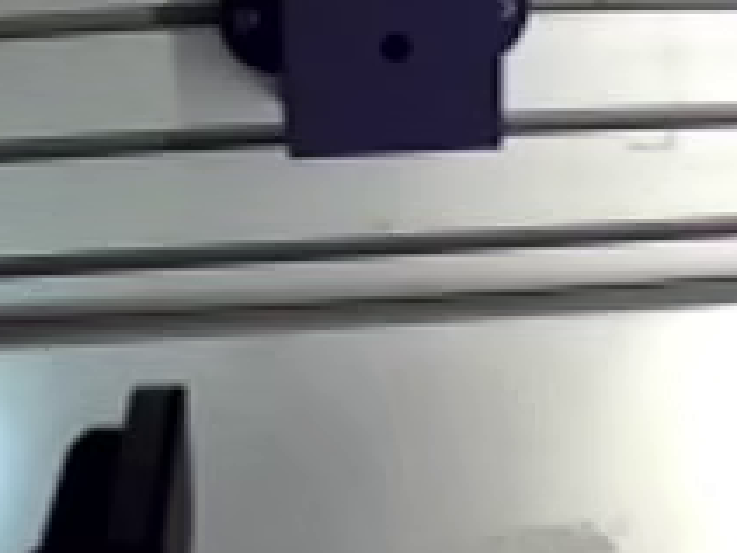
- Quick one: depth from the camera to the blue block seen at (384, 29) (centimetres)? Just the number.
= 44.2
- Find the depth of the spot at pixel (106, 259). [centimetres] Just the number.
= 54.1
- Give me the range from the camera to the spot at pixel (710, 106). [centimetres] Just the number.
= 54.3
